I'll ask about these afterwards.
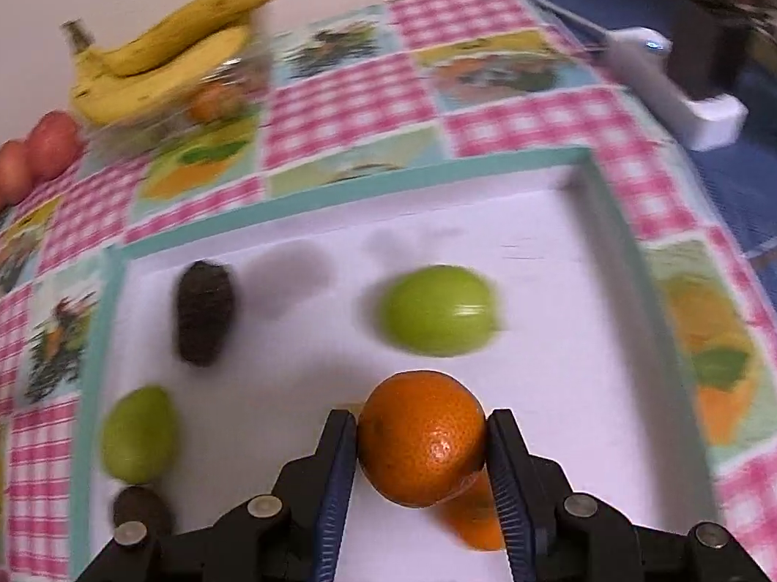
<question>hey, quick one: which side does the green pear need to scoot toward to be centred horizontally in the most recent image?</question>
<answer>right</answer>
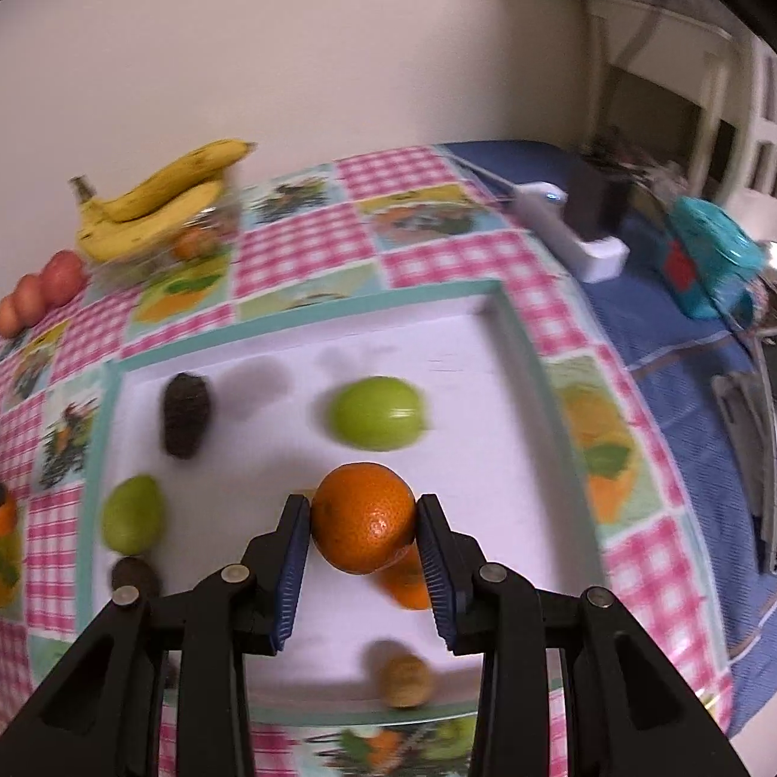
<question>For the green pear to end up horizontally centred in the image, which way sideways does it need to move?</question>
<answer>right</answer>
